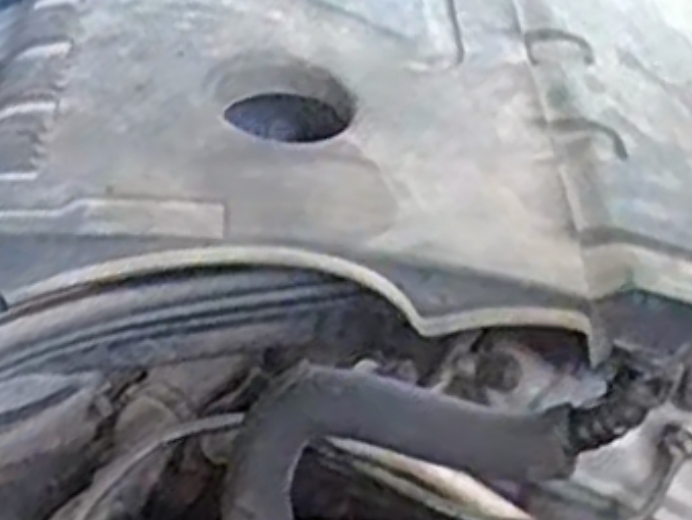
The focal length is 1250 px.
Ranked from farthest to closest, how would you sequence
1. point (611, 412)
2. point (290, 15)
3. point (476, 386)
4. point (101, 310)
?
point (290, 15), point (476, 386), point (101, 310), point (611, 412)

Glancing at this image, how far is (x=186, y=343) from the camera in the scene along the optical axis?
2.289 feet

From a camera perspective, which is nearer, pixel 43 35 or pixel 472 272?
pixel 472 272

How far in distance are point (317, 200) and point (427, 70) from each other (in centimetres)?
16.7

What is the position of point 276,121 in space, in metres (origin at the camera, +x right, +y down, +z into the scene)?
(-0.042, -0.083, 0.749)

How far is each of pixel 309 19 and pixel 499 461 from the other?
0.382m

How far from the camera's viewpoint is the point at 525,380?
75.9cm

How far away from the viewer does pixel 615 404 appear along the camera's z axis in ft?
1.634

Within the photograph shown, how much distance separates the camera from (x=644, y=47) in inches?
34.43

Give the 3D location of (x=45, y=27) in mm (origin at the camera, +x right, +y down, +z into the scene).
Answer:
(-193, -150, 802)

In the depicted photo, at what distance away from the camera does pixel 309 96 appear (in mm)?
750

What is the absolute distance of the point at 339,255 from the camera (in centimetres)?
64.3

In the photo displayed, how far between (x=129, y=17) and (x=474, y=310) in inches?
11.88

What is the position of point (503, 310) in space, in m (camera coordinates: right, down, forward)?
(0.085, 0.028, 0.673)

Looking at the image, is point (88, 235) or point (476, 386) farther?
point (476, 386)

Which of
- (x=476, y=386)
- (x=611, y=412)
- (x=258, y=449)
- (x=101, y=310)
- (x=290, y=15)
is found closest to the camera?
(x=611, y=412)

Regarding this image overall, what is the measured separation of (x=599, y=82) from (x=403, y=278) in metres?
0.248

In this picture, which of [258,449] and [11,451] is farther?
[11,451]

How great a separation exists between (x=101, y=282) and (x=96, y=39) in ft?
0.685

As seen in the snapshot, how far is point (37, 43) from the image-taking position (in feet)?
2.570

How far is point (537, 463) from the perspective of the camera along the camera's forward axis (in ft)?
1.672

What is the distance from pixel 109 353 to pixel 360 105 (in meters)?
0.209

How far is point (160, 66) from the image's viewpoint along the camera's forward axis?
2.446 ft
